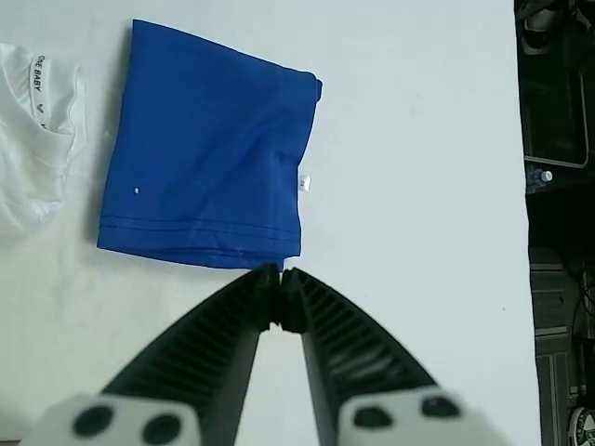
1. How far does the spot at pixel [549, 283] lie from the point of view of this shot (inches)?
Depth: 57.7 inches.
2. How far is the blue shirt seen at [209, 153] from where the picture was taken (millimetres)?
The camera is 301 millimetres from the blue shirt seen at [209, 153].
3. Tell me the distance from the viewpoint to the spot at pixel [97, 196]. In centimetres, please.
Looks like 28.6 centimetres.
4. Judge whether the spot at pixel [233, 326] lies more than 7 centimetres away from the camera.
yes
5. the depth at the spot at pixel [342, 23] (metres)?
I'd say 0.393 metres.
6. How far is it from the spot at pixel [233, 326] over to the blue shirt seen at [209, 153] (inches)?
Approximately 8.5 inches.
